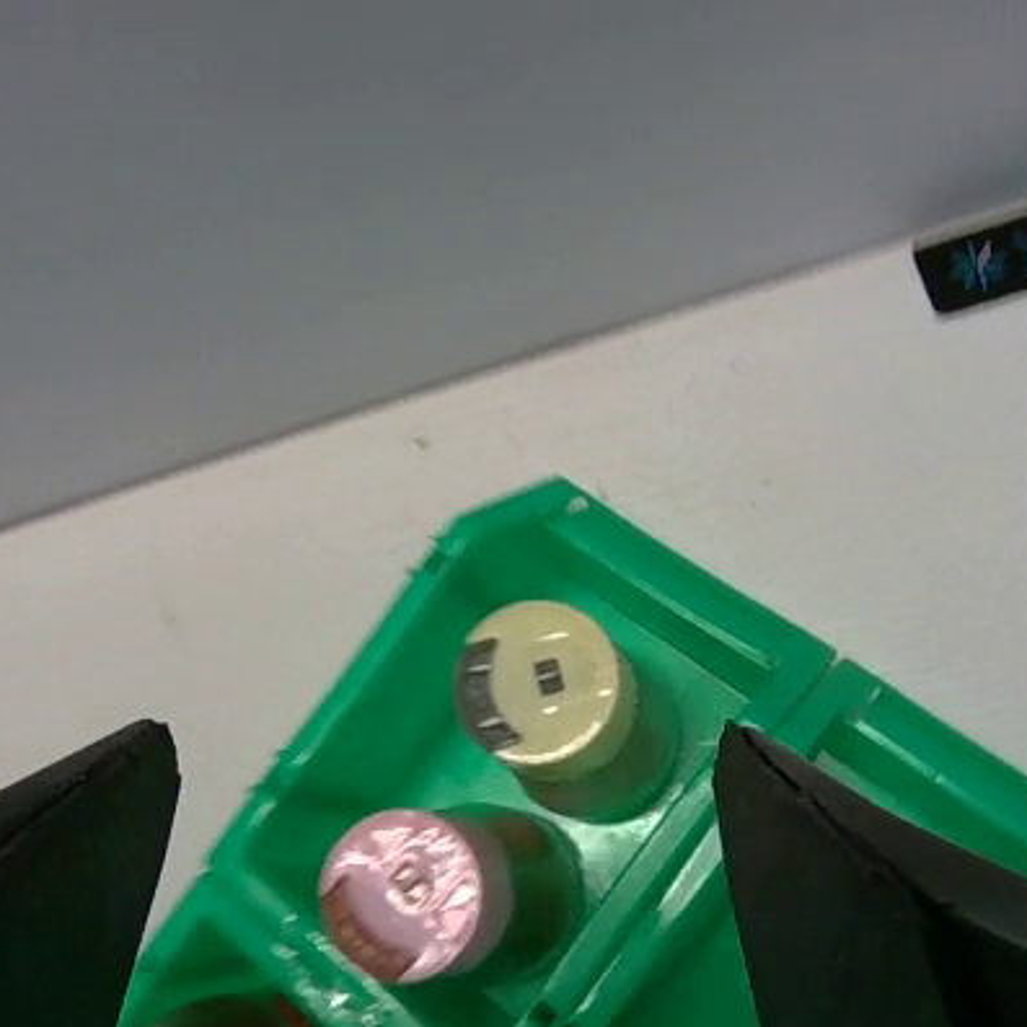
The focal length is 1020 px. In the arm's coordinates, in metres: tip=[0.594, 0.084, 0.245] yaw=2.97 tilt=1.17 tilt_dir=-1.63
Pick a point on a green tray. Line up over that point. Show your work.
Green tray: at (901, 779)
Where the gripper would land: (638, 846)
Error right in the picture: about 0.087 m
Error up in the picture: about 0.018 m
Picture right, in the arm's axes = (cos(yaw), sin(yaw)) = (cos(2.97), sin(2.97)) = (-0.985, 0.171)
Picture up, in the arm's axes = (-sin(yaw), cos(yaw)) = (-0.171, -0.985)
Move = error right * picture right + error up * picture up = 0.087 * (-0.985, 0.171) + 0.018 * (-0.171, -0.985) = (-0.089, -0.003) m
Target = tip + move = (0.594, 0.084) + (-0.089, -0.003) = (0.505, 0.081) m
Length of the move = sqrt((-0.089)^2 + (-0.003)^2) = 0.089 m
Lined up before the move (within 0.02 m)? 0.089 >= 0.02, so no
